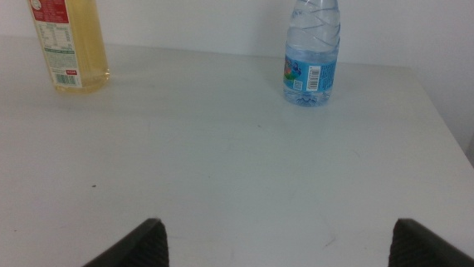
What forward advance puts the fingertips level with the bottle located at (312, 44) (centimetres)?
35.5
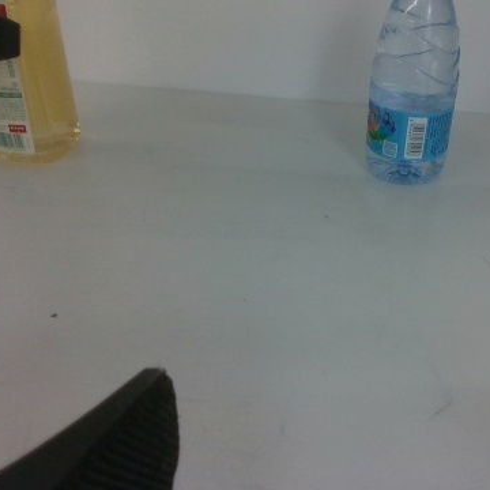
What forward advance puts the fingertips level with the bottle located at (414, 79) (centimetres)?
35.5
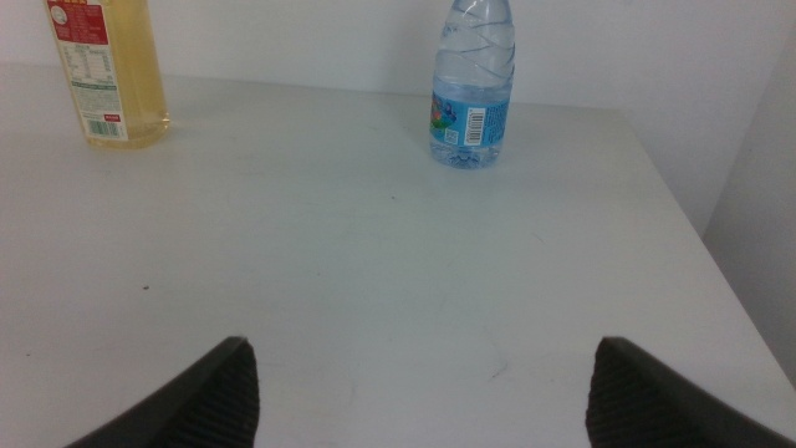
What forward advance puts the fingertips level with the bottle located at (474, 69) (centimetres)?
35.5
